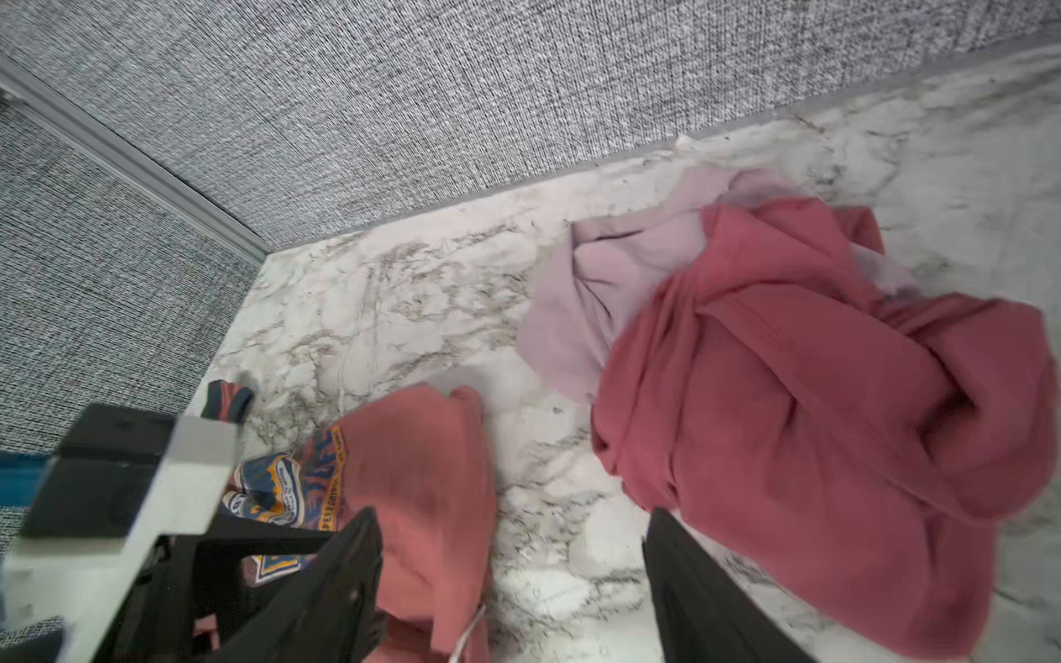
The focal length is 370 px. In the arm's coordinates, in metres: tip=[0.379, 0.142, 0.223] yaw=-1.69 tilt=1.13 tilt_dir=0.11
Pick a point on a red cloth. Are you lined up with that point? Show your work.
Red cloth: pixel (838, 424)
Going straight down, the gripper lands at: (647, 569)
Error right in the image ~ 0.115 m
Error up in the image ~ 0.051 m
Image right, in the arm's axes = (cos(yaw), sin(yaw)) = (cos(-1.69), sin(-1.69)) = (-0.119, -0.993)
Image up, in the arm's axes = (-sin(yaw), cos(yaw)) = (0.993, -0.119)
Move = error right * image right + error up * image up = 0.115 * (-0.119, -0.993) + 0.051 * (0.993, -0.119) = (0.037, -0.120) m
New position = tip + move = (0.379, 0.142) + (0.037, -0.120) = (0.416, 0.022) m
Distance to move = sqrt(0.037**2 + (-0.120)**2) = 0.126 m
Lined up (within 0.02 m)? 0.126 >= 0.02, so no
